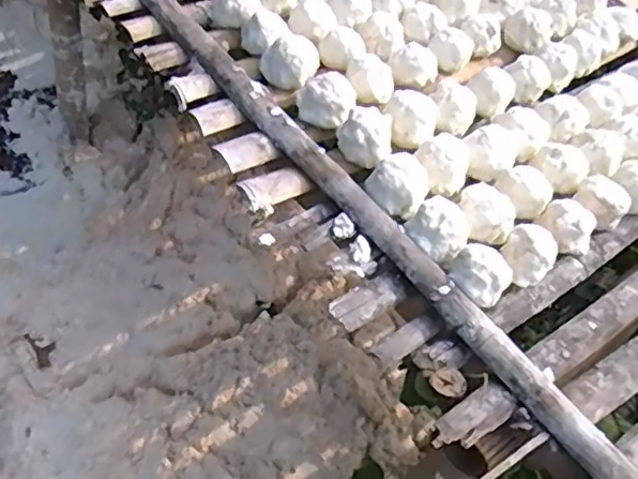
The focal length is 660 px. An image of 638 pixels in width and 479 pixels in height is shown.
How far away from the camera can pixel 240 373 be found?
128.4 cm

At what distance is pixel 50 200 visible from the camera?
5.490 feet

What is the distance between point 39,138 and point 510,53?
1.292 meters

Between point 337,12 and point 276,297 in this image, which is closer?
point 337,12

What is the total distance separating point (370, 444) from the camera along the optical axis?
1.254 metres

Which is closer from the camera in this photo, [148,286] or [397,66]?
[397,66]

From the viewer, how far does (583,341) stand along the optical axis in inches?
31.37

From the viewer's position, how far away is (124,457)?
1206 millimetres

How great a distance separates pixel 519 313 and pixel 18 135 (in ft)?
4.947

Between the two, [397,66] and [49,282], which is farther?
[49,282]

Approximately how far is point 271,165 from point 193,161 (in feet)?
2.499

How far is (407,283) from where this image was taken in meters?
0.787

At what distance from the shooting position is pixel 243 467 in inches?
48.07

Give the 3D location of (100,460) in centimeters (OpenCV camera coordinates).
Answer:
(-41.0, 41.4, 120.7)

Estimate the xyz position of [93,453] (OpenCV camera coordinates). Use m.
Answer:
(-0.425, 0.404, 1.214)

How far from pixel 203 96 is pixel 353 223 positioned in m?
0.291

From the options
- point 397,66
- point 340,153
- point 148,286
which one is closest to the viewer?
point 340,153

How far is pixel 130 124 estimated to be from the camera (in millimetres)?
1599

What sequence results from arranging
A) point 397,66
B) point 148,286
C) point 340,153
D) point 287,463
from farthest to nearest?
point 148,286
point 287,463
point 397,66
point 340,153

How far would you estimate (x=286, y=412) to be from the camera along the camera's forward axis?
126.6 cm

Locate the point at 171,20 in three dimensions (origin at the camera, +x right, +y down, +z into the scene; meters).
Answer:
(-0.218, -0.323, 0.962)

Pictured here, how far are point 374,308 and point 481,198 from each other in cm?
21.5

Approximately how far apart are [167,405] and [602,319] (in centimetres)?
79.7
